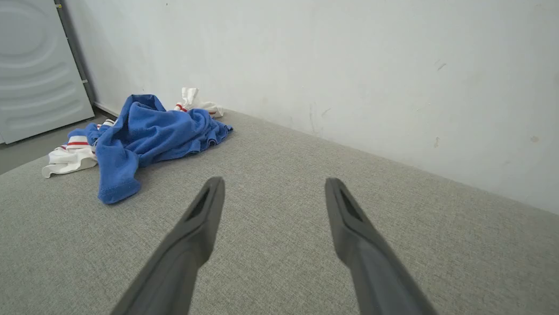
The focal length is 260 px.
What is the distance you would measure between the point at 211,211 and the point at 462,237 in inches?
10.57

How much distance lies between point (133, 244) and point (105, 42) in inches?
51.34

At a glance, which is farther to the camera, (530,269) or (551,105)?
(551,105)

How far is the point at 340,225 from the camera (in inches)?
3.45

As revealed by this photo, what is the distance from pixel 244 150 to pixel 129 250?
0.677 feet

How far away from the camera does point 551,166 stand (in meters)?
0.38

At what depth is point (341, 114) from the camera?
1.862ft

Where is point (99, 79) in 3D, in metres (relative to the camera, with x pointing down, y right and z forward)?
(-0.433, -1.001, 1.422)

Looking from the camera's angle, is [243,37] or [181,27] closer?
[243,37]

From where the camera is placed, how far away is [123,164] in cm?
31.3

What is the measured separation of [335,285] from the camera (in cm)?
21.0

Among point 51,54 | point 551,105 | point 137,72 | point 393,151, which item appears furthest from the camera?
point 51,54

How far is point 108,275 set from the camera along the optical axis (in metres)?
0.22

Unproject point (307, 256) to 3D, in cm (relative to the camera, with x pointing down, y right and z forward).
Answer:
(8.6, 2.3, 23.3)

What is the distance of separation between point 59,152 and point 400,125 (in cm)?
58.3

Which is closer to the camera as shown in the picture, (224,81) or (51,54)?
(224,81)

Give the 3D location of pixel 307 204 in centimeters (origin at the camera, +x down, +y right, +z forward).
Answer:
(5.2, 3.0, 29.2)

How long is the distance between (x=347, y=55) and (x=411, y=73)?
4.82 inches

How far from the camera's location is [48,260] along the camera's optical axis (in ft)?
0.80

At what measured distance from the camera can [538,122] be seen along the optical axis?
14.49 inches

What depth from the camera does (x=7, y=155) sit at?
4.033 feet

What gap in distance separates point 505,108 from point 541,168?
10.4 cm

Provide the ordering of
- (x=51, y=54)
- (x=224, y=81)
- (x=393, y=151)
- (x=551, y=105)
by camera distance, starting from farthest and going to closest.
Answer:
(x=51, y=54), (x=224, y=81), (x=393, y=151), (x=551, y=105)
